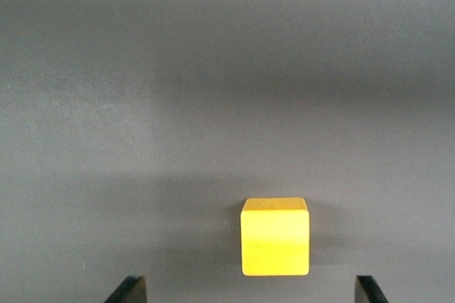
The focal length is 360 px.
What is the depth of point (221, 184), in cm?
30.9
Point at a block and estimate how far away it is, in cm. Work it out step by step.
Position in the image: (274, 223)
Opposite edges: (274, 198), (276, 275)
Apparent size = √((276 − 274)² + (275 − 198)²) = 77 px
Physical size ≈ 6.0 cm
Depth = focal length × physical size / apparent size = 360 × 6.0 / 77 = 28.1 cm
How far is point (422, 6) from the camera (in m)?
0.291
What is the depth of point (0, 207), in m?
0.314
